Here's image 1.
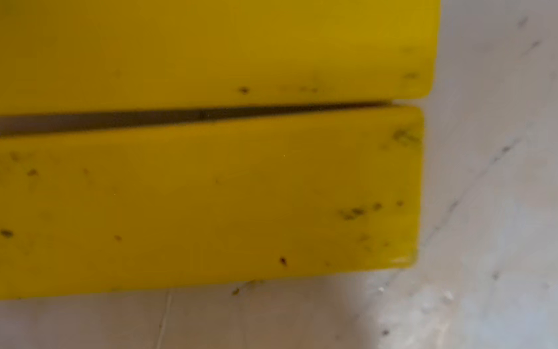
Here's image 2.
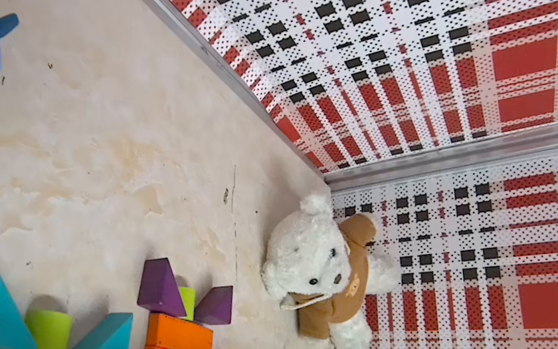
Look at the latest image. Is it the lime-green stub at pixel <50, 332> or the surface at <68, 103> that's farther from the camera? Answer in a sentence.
For the lime-green stub at pixel <50, 332> versus the surface at <68, 103>, the deeper object is the surface at <68, 103>.
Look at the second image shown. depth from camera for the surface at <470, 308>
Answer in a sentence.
The surface at <470, 308> lies at roughly 0.801 meters from the camera.
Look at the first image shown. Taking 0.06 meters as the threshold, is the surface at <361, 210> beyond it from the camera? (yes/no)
Yes
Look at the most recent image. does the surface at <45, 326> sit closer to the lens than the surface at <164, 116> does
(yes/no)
Yes
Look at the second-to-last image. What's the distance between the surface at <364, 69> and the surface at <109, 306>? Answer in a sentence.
The distance separating the surface at <364, 69> and the surface at <109, 306> is roughly 0.072 meters.
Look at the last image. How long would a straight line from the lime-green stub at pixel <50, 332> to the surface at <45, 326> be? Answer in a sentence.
The distance separating the lime-green stub at pixel <50, 332> and the surface at <45, 326> is roughly 0.006 meters.
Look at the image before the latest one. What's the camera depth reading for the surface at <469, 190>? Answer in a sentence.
The surface at <469, 190> lies at roughly 0.108 meters from the camera.
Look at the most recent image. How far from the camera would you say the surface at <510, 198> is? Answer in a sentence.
The distance between the lens and the surface at <510, 198> is 0.842 meters.
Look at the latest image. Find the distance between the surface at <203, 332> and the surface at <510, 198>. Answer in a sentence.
Measured in 3D, the distance from the surface at <203, 332> to the surface at <510, 198> is 0.623 meters.
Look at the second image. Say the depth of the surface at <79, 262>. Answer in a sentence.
The camera's distance to the surface at <79, 262> comes out to 0.342 meters.
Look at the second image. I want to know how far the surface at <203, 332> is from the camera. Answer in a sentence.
Relative to the camera, the surface at <203, 332> sits at a depth of 0.449 meters.
